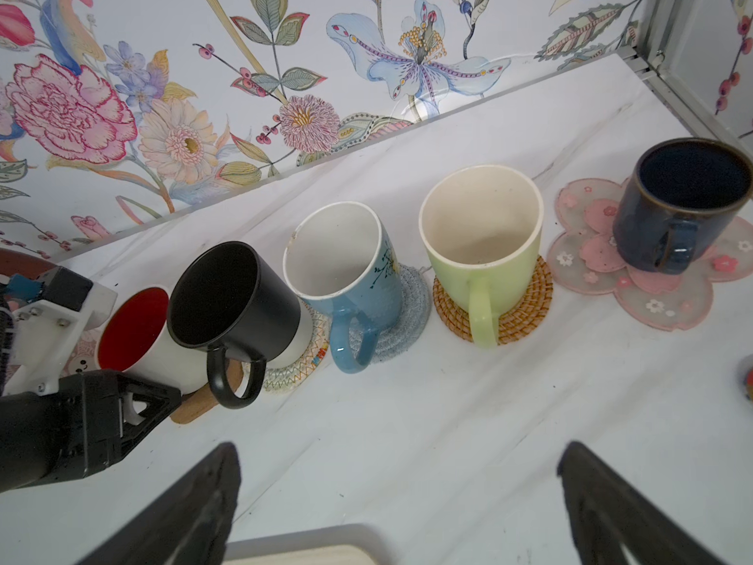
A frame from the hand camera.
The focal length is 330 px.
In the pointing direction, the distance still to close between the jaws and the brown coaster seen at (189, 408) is 7.4 in.
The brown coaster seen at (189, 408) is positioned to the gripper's left.
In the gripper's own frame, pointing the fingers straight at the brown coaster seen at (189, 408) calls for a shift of 8.4 in to the left and 7.3 in down.
